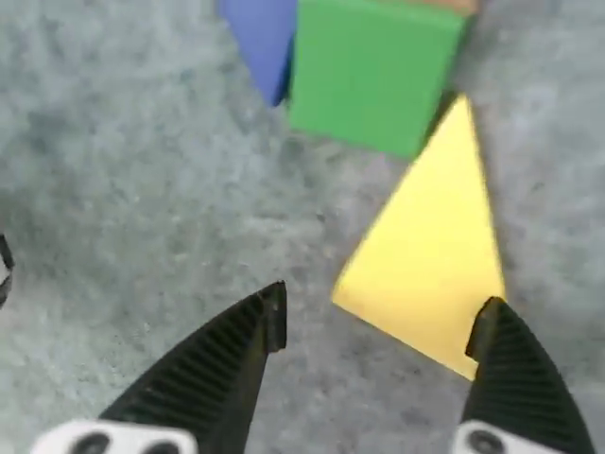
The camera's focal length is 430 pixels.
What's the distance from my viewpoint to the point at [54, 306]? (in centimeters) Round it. 18 cm
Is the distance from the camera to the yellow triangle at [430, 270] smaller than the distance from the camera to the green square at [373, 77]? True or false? false
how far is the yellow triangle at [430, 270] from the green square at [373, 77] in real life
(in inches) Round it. 2 in
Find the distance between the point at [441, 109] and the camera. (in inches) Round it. 4 in
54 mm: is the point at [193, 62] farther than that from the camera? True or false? true
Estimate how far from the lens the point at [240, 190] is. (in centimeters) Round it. 13 cm
